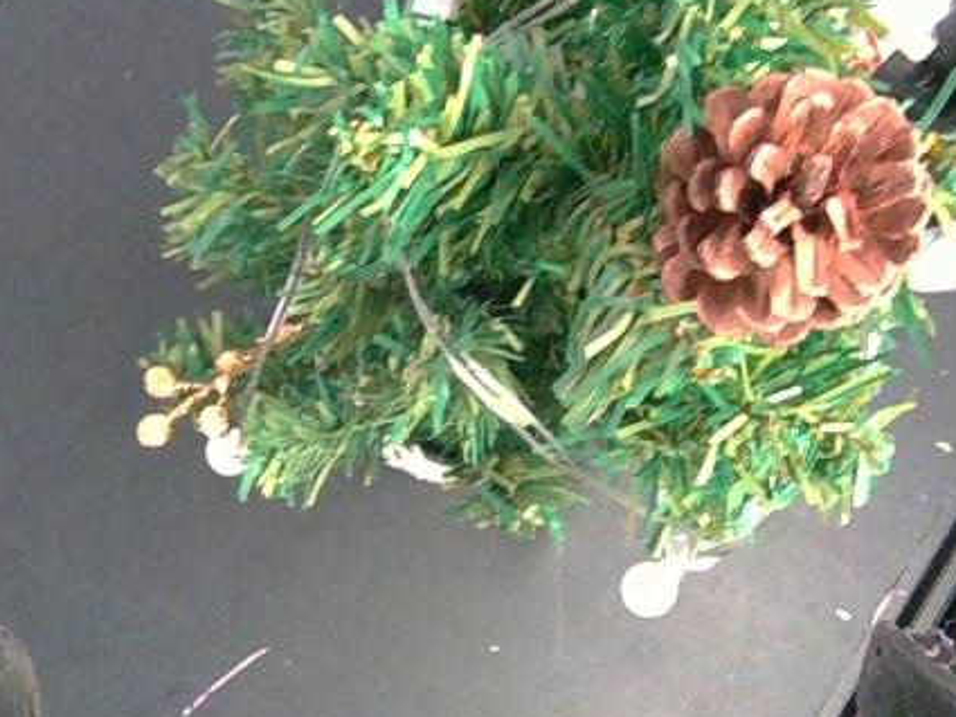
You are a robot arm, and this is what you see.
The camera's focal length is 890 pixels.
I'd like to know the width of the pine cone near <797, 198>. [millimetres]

Probably around 41 mm.

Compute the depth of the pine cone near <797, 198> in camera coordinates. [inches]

5.2 in from the camera.

